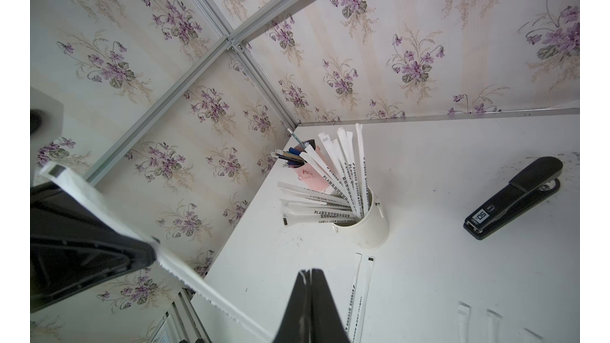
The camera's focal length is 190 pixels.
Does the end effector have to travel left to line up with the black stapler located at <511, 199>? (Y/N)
N
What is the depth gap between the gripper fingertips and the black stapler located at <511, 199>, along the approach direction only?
18.6 centimeters
